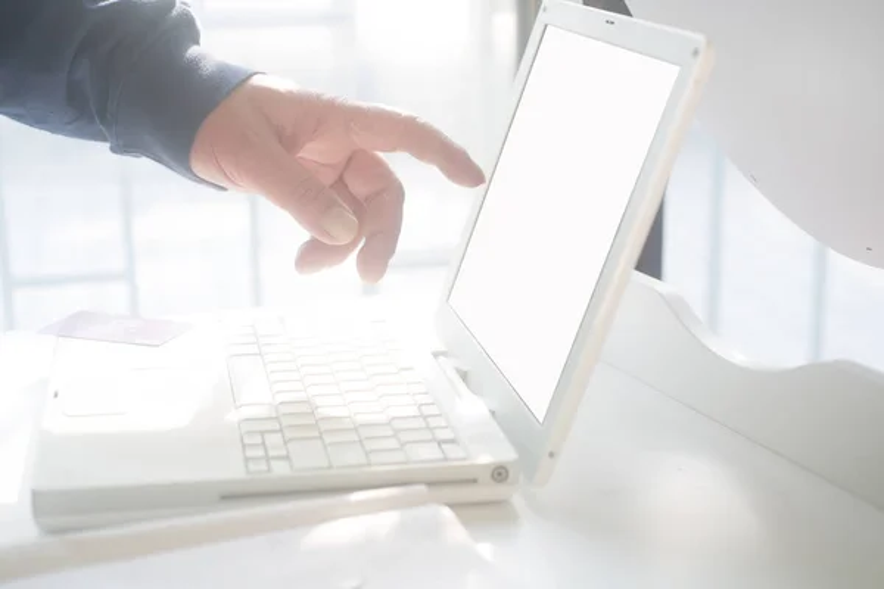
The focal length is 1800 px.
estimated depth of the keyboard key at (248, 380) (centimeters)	93.4
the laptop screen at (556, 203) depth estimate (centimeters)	90.2
